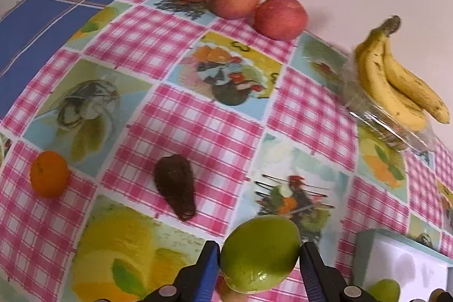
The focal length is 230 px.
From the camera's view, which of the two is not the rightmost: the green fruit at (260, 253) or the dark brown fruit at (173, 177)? The dark brown fruit.
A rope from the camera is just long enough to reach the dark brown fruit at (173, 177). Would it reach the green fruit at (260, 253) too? Yes.
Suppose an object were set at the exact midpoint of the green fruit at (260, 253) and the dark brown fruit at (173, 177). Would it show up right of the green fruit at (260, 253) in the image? No.
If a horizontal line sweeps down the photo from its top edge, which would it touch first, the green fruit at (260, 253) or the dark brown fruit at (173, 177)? The dark brown fruit.
